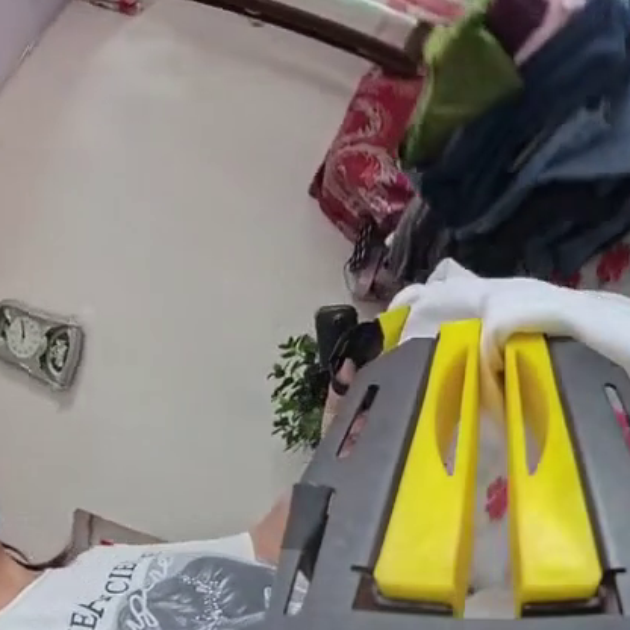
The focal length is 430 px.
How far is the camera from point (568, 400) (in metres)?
0.07

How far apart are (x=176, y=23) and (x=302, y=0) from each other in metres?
0.81

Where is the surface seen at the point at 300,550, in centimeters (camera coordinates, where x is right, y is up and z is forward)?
(-0.4, -3.9, 6.7)

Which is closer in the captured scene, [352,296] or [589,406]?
[589,406]

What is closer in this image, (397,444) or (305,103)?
(397,444)

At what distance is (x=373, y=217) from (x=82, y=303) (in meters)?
1.25

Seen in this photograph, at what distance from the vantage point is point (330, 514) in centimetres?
7.0

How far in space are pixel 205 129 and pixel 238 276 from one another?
0.68 meters

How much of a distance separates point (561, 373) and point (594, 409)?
13mm

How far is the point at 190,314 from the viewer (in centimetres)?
175.7

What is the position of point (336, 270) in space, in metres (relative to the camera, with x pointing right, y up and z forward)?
(0.087, 0.184, 1.800)

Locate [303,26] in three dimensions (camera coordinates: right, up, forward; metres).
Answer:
(-0.112, 1.039, 1.401)

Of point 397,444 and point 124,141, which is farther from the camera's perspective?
point 124,141

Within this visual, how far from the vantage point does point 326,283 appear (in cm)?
179.5

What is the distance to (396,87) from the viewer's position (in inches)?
54.67

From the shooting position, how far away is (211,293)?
1.77 metres

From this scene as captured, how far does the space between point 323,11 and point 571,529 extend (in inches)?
70.96

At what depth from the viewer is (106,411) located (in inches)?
66.84

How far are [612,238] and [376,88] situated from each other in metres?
1.15

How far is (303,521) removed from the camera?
0.07 metres

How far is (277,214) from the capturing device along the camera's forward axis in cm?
181.3
